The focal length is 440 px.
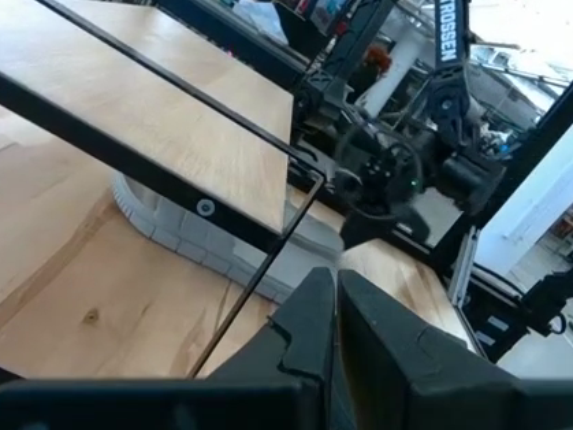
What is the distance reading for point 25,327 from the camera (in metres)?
0.224

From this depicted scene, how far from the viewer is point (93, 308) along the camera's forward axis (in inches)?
10.04

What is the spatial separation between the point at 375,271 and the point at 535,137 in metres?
0.369

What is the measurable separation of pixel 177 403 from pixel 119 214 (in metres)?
0.315

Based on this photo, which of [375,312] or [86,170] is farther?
[86,170]

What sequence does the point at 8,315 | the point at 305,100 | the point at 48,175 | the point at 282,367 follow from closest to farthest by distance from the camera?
the point at 282,367 < the point at 8,315 < the point at 48,175 < the point at 305,100

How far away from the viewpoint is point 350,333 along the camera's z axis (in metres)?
0.087

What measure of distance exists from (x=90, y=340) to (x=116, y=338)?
14mm

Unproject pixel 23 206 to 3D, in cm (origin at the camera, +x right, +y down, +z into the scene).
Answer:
(-16.7, -0.6, 28.4)

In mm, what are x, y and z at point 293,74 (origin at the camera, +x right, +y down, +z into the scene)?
(18, -369, 1159)

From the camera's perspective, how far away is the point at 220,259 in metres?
0.352

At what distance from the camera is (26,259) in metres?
0.256

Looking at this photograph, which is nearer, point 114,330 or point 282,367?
point 282,367

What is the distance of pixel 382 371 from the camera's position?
6.9cm

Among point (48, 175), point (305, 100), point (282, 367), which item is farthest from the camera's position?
point (305, 100)

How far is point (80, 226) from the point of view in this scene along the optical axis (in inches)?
11.70

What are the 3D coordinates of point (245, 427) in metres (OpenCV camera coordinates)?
(-0.003, 0.017, 0.036)

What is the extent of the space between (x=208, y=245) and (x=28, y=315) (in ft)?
0.462

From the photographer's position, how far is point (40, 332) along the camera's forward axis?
0.227 meters

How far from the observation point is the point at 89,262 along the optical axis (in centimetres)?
27.9

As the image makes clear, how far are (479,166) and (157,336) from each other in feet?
1.388

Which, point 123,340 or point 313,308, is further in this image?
point 123,340

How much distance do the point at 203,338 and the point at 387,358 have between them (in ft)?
0.766
